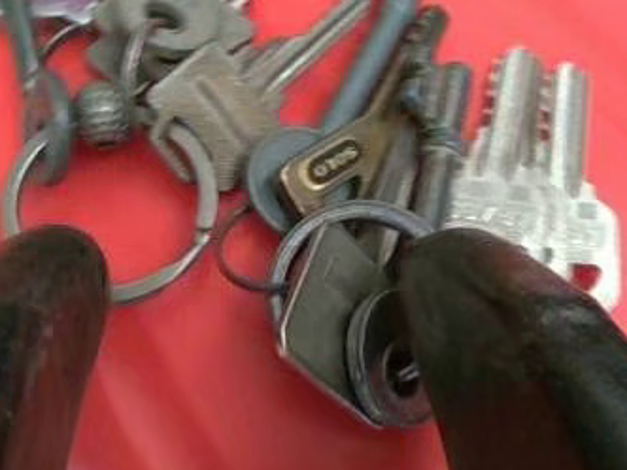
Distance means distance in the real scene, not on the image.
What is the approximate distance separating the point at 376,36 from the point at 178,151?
0.135 ft

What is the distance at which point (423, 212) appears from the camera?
0.120 meters

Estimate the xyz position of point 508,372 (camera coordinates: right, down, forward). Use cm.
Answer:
(1.8, 1.3, 7.5)

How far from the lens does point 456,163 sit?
0.411 feet

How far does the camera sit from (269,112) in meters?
0.130

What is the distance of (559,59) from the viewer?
0.470ft

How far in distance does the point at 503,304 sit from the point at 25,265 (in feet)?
0.166

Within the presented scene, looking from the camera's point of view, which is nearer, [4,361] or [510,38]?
[4,361]

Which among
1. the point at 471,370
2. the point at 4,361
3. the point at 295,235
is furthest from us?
the point at 295,235

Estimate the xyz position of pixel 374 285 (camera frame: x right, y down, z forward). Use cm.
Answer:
(0.8, 0.7, 11.0)

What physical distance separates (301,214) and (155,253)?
2.6 cm

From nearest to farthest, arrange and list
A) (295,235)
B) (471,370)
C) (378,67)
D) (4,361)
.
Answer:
(4,361) < (471,370) < (295,235) < (378,67)

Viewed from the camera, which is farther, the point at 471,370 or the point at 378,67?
the point at 378,67

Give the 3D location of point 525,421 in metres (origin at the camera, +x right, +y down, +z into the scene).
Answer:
(0.019, 0.017, 0.072)

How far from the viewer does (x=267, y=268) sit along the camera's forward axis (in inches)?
4.71

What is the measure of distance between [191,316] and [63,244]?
0.031m

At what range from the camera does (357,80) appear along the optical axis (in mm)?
133

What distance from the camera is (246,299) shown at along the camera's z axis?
122 millimetres

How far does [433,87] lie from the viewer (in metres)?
0.127

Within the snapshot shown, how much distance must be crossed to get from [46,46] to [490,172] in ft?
0.266

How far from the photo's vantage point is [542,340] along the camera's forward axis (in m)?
0.071
